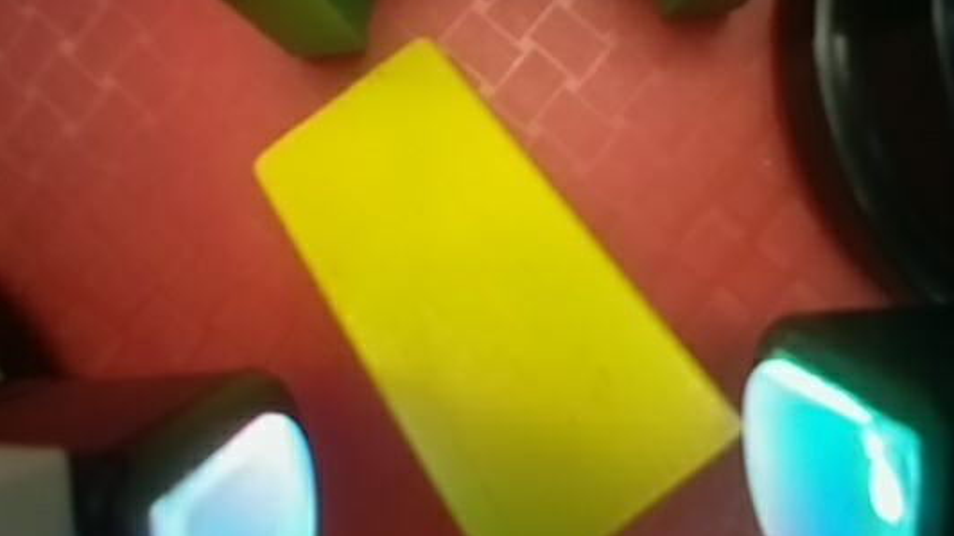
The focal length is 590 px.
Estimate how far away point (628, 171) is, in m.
0.081
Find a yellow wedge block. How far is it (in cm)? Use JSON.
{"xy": [544, 397], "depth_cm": 6.1}
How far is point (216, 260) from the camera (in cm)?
7.8
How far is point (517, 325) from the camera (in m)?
0.064
